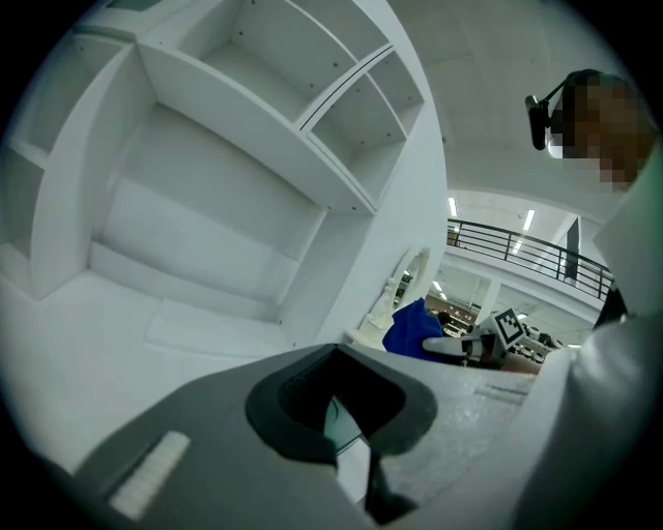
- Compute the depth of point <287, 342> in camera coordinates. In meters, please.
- roughly 0.497 m
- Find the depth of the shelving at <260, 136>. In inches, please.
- roughly 10.8 in
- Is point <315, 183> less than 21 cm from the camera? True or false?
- false
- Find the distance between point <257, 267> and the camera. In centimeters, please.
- roughly 52.2 cm
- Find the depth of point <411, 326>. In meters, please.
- roughly 0.246 m
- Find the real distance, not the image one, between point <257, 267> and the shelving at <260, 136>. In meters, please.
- roughly 0.403 m
